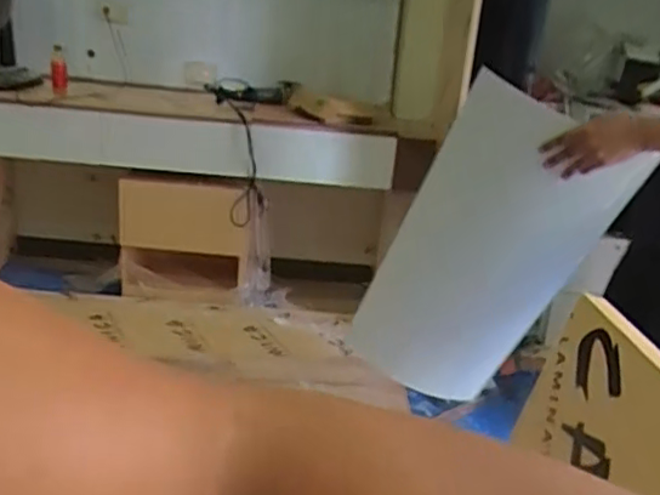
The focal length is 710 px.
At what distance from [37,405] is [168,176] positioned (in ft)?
8.59

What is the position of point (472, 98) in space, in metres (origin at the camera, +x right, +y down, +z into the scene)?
(0.272, -0.284, 1.349)

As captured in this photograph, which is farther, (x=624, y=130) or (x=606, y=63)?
(x=606, y=63)

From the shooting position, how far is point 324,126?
268.3 centimetres

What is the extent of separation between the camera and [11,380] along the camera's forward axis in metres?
0.18

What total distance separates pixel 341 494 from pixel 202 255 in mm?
2773

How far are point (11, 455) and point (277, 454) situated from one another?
79mm

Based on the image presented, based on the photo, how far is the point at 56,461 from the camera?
7.37 inches

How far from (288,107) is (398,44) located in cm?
47.1

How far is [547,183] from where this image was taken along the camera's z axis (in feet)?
4.33

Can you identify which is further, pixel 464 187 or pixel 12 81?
pixel 12 81

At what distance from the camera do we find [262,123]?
2674 mm

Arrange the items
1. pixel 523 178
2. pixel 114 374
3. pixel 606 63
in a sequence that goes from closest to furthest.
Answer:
pixel 114 374, pixel 523 178, pixel 606 63

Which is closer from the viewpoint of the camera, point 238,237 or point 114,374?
point 114,374

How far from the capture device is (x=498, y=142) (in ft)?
4.57

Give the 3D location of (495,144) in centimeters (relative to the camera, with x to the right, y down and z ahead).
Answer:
(32.7, -20.3, 139.6)

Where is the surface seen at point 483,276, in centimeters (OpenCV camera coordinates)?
(32.4, 6.0, 149.2)

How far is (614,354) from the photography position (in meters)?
0.52

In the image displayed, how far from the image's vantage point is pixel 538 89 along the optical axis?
2.45 m

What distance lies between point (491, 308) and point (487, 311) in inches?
0.48

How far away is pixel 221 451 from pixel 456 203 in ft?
4.09

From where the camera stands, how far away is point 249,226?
2866 millimetres

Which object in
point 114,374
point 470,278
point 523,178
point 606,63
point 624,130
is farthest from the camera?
point 606,63
